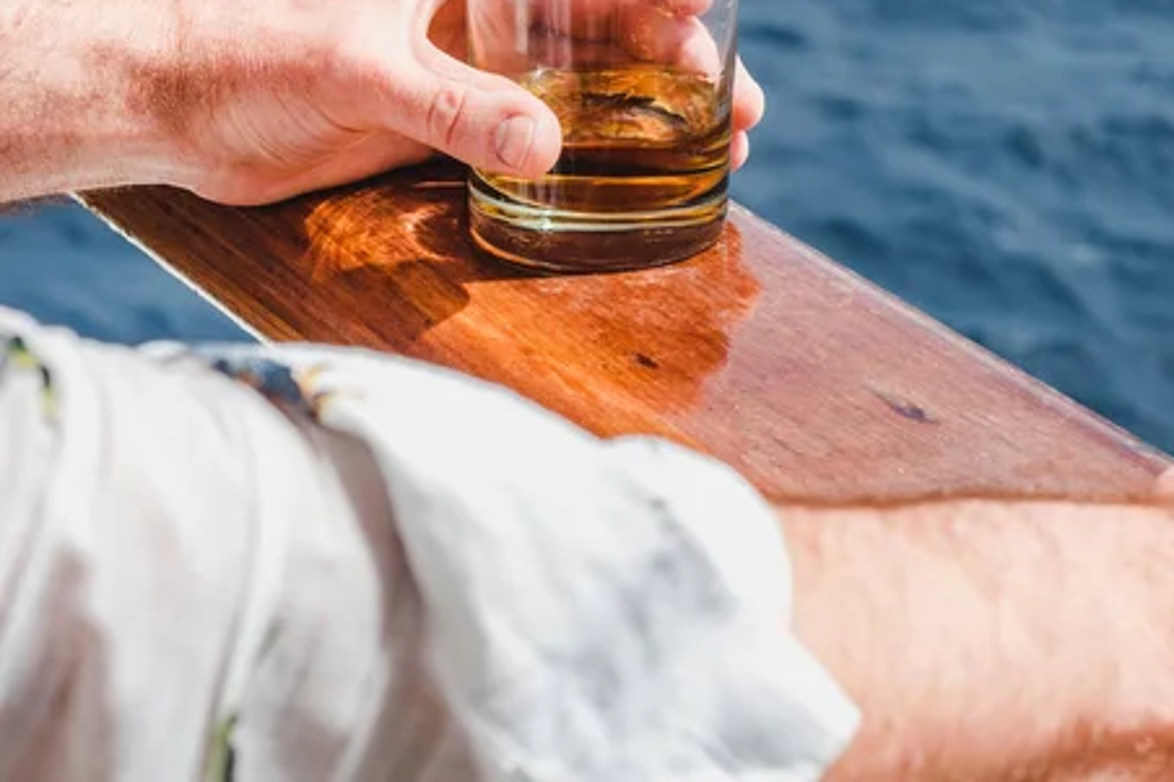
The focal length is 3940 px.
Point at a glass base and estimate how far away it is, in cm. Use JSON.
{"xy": [590, 235], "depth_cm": 111.1}
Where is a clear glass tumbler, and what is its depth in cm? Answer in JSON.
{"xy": [606, 71], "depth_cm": 112.5}
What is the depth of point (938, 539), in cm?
86.5
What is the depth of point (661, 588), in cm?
80.0
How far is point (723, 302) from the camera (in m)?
1.10
